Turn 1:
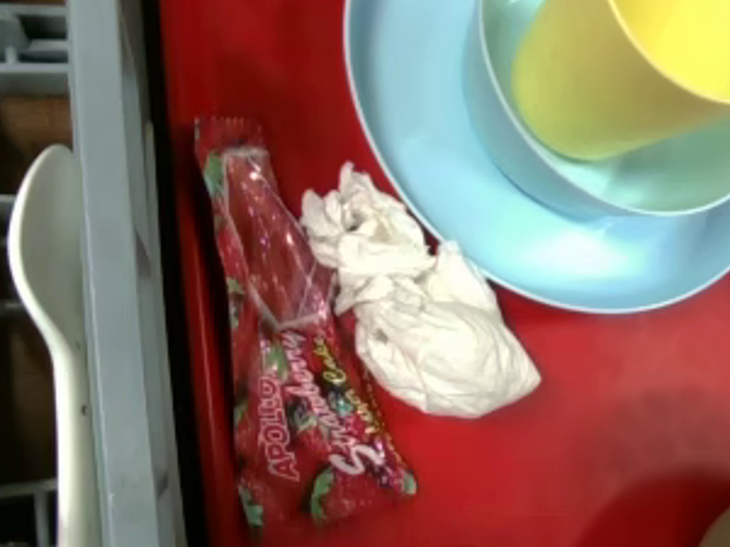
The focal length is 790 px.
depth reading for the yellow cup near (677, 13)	24.2 cm
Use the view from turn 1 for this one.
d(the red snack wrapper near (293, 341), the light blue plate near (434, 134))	9.0 cm
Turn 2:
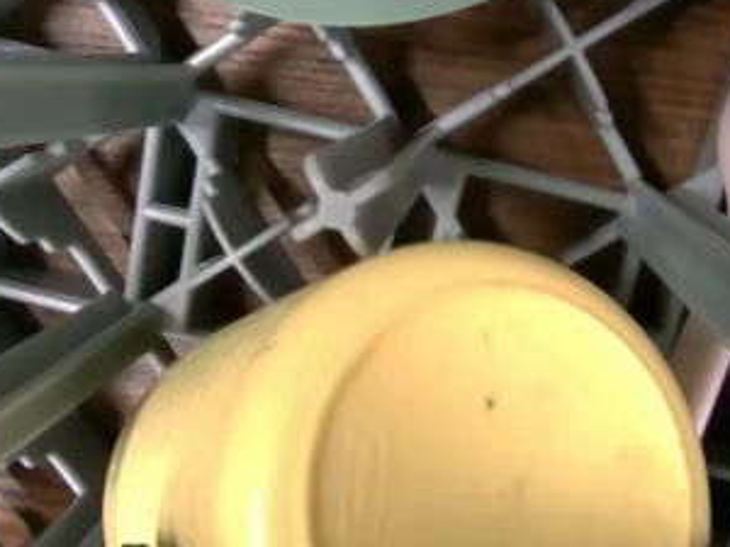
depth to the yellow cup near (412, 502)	7.8 cm
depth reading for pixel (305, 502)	7.6 cm
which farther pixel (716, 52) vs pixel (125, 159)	Pixel (125, 159)
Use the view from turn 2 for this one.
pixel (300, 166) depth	17.5 cm
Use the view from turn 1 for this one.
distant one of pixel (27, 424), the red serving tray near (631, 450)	The red serving tray near (631, 450)
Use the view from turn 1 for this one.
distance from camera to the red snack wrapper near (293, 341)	25.5 cm
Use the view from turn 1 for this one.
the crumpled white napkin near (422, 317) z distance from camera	23.8 cm
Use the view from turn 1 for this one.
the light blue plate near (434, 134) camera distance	28.3 cm
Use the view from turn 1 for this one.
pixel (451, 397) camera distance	23.8 cm
